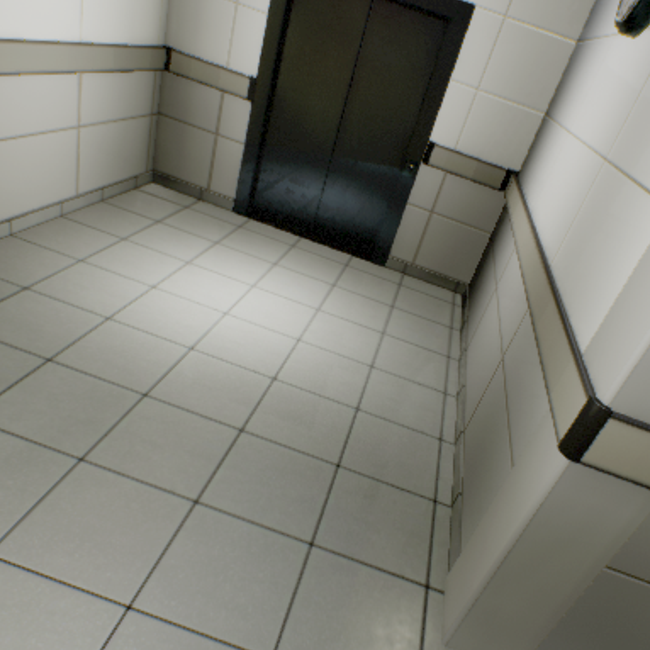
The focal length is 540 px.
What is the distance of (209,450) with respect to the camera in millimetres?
2475

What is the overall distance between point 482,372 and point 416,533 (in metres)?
1.07

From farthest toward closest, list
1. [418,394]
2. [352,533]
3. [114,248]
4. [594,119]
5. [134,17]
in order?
[134,17], [114,248], [418,394], [594,119], [352,533]

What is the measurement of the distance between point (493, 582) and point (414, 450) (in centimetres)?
115

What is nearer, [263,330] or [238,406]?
[238,406]

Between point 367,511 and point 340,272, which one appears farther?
point 340,272

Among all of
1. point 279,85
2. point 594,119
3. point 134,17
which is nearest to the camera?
point 594,119

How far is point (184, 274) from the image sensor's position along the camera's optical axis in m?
3.89

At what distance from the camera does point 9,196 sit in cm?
362

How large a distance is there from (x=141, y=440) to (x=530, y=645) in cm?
177

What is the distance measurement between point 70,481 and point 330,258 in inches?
124

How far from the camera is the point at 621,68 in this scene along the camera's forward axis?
2508mm

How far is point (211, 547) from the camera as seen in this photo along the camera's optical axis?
6.68 ft

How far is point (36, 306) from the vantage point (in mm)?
3108

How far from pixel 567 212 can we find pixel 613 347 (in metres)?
1.27

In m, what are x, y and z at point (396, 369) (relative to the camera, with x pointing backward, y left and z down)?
(-3.53, -0.48, 0.30)

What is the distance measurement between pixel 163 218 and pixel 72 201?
690 millimetres

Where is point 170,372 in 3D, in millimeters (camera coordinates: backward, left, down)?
(-2900, 802, 263)

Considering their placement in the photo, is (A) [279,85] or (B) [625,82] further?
(A) [279,85]

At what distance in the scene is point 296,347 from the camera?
344cm

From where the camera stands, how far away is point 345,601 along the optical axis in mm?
1965

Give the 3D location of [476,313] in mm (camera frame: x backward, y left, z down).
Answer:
(-3990, -1133, -74)

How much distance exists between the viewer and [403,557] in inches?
86.9
